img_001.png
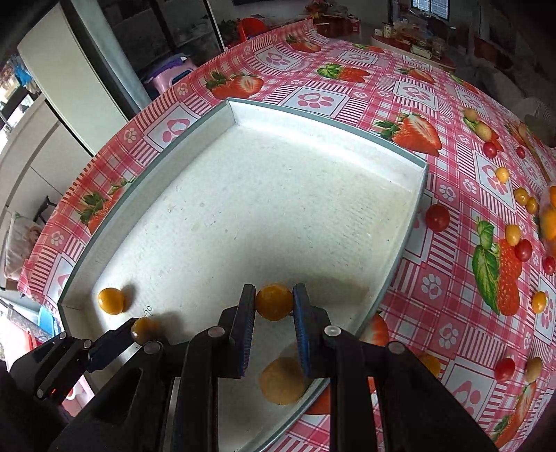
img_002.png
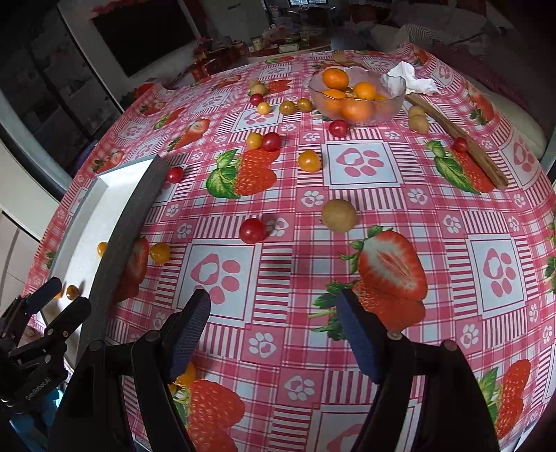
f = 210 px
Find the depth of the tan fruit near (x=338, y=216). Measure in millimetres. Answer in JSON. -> {"estimate_mm": 144}
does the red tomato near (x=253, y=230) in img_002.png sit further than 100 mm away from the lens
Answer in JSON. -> {"estimate": true}
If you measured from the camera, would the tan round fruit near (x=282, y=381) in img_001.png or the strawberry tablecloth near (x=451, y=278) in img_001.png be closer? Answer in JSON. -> {"estimate": "tan round fruit"}
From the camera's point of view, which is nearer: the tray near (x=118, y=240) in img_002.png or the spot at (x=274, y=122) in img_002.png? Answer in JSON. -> {"estimate": "tray near (x=118, y=240) in img_002.png"}
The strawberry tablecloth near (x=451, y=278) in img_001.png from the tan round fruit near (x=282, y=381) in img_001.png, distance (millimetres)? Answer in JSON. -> {"estimate_mm": 137}
